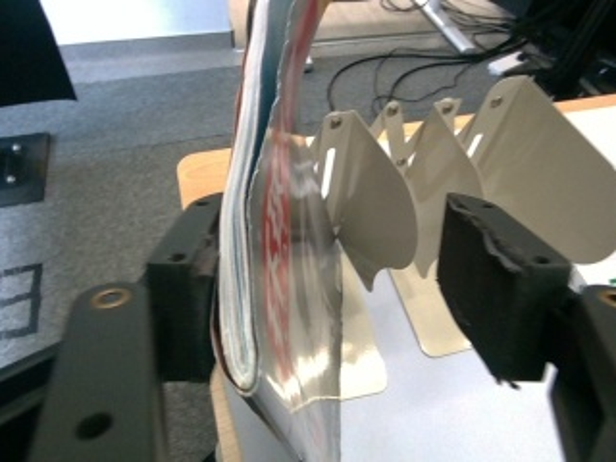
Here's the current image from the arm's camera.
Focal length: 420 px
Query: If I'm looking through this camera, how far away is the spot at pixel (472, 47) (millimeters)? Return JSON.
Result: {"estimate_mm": 1899}
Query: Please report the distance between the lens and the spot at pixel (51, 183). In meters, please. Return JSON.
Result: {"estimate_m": 1.269}
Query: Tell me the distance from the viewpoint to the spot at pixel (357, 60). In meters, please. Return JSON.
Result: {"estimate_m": 1.801}
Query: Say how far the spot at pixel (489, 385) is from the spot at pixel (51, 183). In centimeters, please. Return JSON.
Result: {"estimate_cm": 134.3}
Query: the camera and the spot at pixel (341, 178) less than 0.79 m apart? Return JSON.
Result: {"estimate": true}
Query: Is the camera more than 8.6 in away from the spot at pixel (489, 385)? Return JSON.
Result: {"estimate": true}
